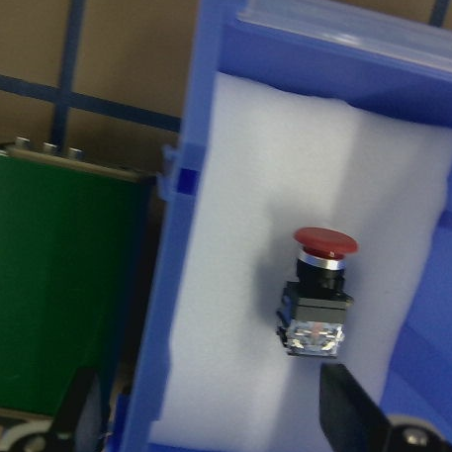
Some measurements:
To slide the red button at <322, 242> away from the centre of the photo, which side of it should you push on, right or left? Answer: left
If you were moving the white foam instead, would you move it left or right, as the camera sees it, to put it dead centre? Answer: left
